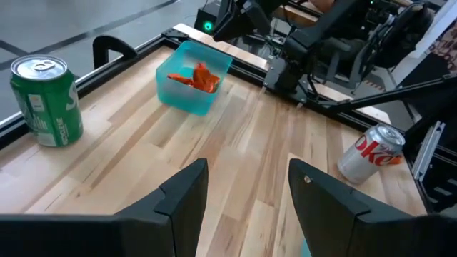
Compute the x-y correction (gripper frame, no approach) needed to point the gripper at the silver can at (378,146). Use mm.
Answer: 257 millimeters to the right, 113 millimeters down
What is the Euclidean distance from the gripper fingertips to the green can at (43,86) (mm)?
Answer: Roughly 291 millimeters
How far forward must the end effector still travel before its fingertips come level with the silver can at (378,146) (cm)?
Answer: Roughly 28.3 centimeters
